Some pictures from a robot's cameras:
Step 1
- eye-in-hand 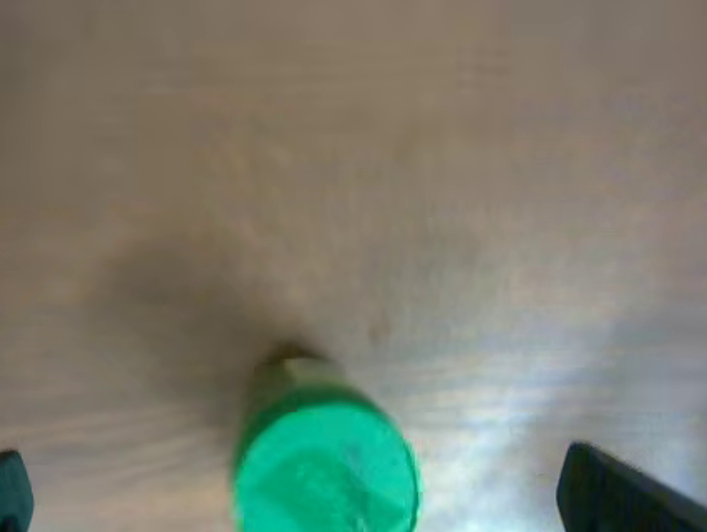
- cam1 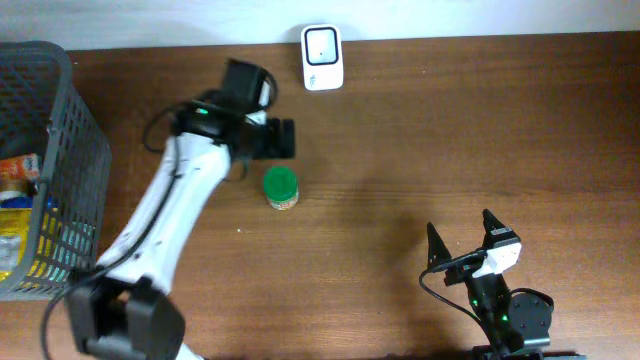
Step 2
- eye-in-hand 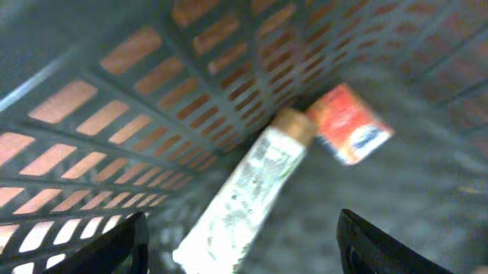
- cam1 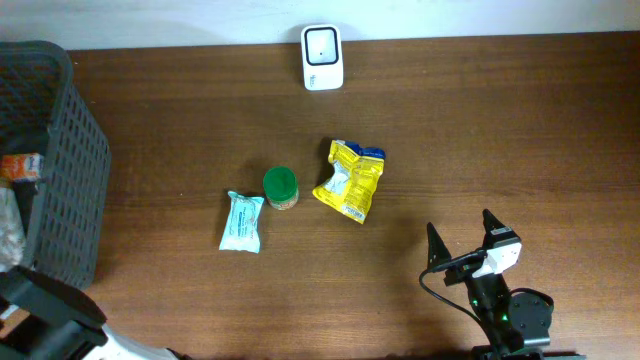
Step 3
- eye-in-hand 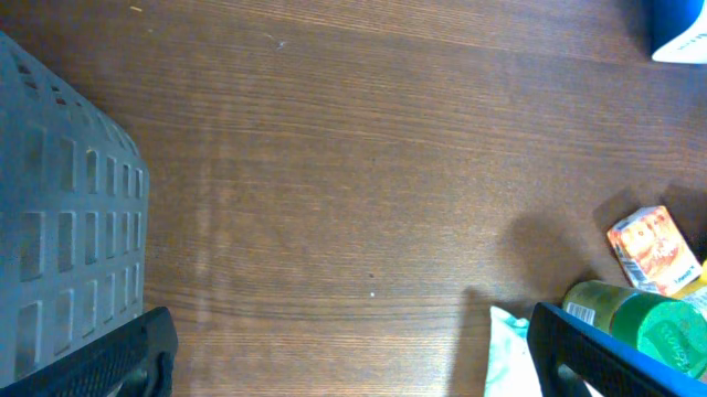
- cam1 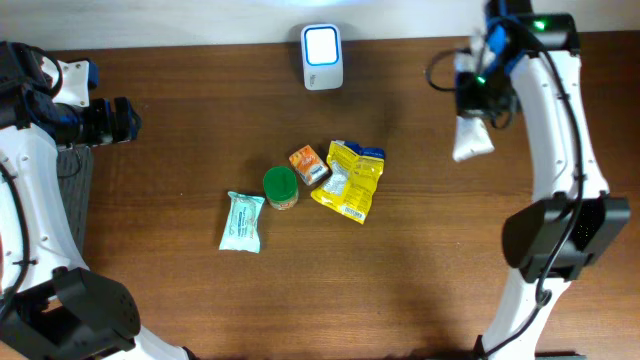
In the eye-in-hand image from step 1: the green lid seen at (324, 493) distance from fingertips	10 centimetres
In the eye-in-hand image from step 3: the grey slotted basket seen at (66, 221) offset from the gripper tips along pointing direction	8 centimetres
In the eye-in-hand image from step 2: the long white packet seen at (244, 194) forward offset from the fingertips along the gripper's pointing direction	13 centimetres
